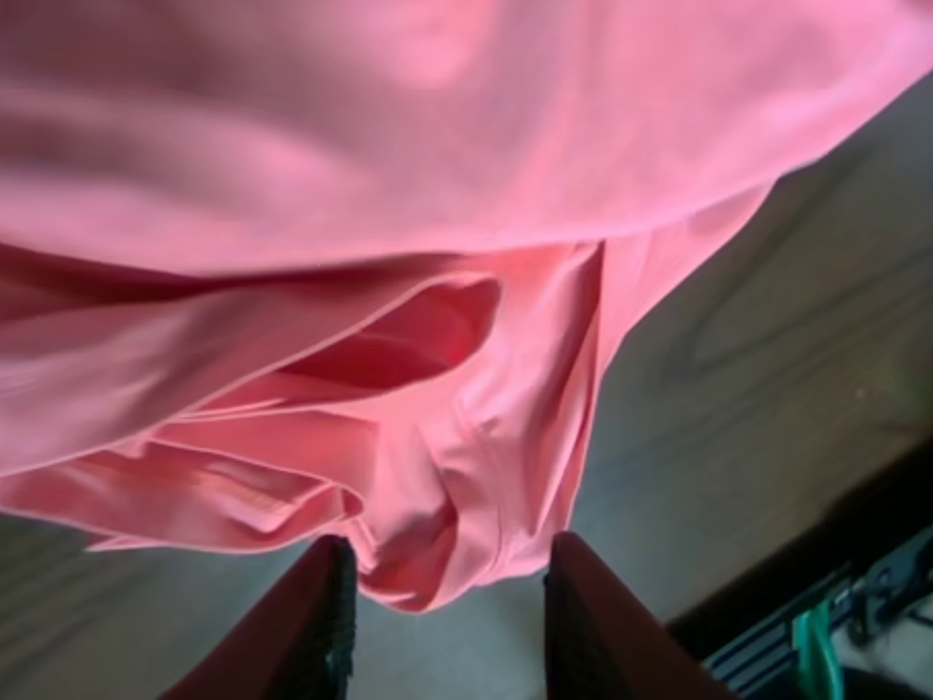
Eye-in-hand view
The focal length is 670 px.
Centering the tool tip on the shirt at <287, 203> calls for a sideways translation of 1.2 inches left.
The along-axis distance from the fingertips to the shirt at <287, 203> works out to 2.7 inches.
In the gripper's camera frame, the direction toward the shirt at <287, 203> is up.
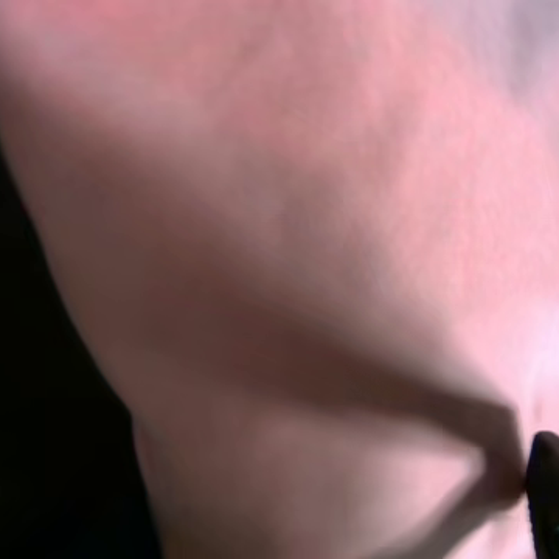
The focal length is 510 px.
Centering the tool tip on the T-shirt at <312, 233> calls for a sideways translation of 0.2 inches left.
The along-axis distance from the fingertips to the T-shirt at <312, 233> works out to 0.7 inches.
In the gripper's camera frame, the direction toward the T-shirt at <312, 233> is up.
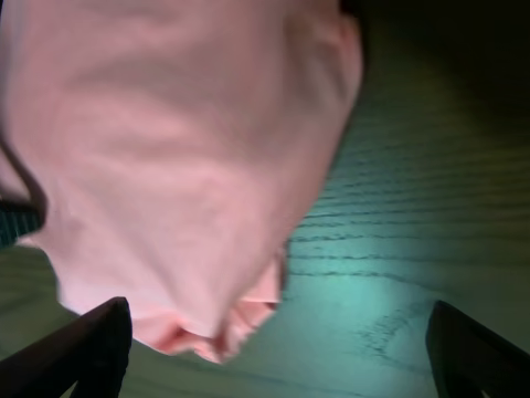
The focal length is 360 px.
Centering the tool tip on the T-shirt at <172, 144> calls for a sideways translation of 1.8 inches left.
The along-axis distance from the fingertips to the T-shirt works out to 3.0 inches.
In the gripper's camera frame, the direction toward the T-shirt is up.
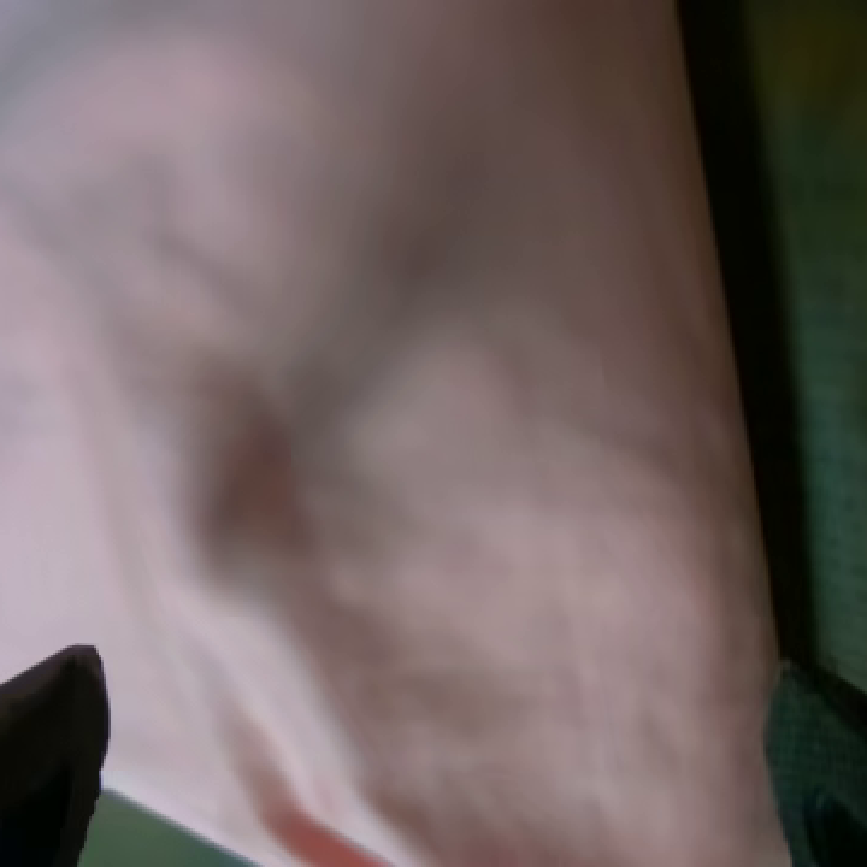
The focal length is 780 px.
Centering the tool tip on the pink cloth at <352, 434> calls for a sideways translation of 0.6 inches left.
The along-axis distance from the fingertips to the pink cloth at <352, 434> works out to 1.8 inches.
In the gripper's camera frame, the direction toward the pink cloth at <352, 434> is up.
